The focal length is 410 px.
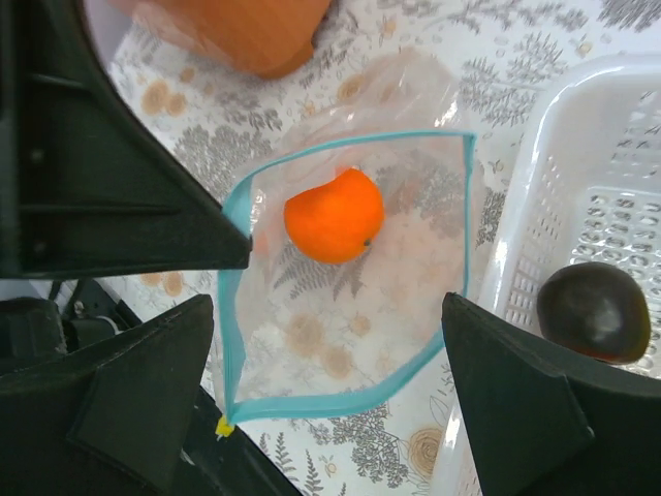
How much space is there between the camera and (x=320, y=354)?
1.218 ft

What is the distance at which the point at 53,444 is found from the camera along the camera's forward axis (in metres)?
0.064

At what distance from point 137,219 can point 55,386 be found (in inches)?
3.59

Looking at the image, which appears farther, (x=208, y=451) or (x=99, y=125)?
(x=208, y=451)

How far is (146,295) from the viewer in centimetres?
47.3

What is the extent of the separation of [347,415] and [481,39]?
0.347 m

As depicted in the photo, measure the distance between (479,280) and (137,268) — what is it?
0.258 metres

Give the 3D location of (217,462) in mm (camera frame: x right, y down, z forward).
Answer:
(-113, 209, 402)

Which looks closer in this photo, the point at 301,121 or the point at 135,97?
the point at 301,121

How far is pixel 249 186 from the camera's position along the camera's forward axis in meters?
0.170

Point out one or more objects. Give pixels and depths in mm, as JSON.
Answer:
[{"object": "dark purple ball", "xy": [594, 310], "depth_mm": 231}]

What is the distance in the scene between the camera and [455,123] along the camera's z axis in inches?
13.72

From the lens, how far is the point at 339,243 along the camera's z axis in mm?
285

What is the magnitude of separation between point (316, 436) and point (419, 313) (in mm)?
145

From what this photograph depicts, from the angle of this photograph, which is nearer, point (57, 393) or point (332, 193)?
point (57, 393)

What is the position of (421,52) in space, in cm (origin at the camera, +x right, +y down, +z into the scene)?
(8.4, -18.4, 37.1)

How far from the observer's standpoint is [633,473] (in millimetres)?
58

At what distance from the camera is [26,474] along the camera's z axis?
6.2 centimetres
